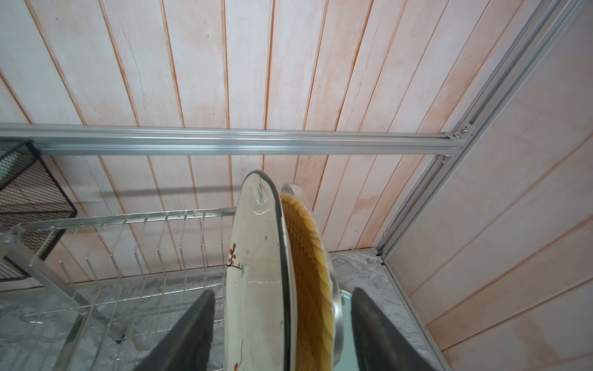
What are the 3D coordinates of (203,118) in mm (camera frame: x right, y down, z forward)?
(-132, -101, 351)

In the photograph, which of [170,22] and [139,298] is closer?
[170,22]

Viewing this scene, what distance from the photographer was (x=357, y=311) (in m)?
0.082

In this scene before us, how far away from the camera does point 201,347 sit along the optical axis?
0.213 ft

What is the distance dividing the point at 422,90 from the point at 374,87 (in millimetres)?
100

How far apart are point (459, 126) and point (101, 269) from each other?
34.60 inches

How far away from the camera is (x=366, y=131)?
426 mm

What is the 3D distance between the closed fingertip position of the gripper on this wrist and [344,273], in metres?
0.574

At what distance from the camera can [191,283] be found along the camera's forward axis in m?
0.533

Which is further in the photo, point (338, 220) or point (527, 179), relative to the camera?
point (338, 220)

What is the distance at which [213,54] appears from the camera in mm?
301

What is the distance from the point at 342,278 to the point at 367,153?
358 millimetres

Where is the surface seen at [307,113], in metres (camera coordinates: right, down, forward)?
(0.046, -0.117, 0.380)

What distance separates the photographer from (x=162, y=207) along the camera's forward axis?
446 millimetres

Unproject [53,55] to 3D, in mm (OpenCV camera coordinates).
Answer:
(-295, -153, 267)

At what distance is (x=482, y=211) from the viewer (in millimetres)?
435

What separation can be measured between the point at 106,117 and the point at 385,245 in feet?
2.473

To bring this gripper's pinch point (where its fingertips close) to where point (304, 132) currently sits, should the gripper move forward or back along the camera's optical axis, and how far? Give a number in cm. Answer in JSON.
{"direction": "forward", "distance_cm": 29.2}

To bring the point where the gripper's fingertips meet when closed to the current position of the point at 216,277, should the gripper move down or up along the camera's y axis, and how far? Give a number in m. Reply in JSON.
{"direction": "down", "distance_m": 0.187}

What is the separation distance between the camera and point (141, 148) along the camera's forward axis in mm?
314

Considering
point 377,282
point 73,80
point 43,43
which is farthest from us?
point 377,282

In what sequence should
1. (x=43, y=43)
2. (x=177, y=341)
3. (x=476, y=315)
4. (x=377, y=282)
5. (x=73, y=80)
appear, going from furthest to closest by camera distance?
(x=377, y=282) > (x=476, y=315) > (x=73, y=80) > (x=43, y=43) > (x=177, y=341)

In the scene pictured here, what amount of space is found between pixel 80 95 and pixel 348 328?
663mm

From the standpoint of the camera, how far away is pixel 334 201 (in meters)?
0.539

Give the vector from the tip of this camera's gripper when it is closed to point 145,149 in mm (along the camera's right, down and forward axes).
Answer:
(-206, -96, 221)

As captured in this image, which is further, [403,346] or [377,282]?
[377,282]

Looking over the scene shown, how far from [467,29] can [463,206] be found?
33.3 centimetres
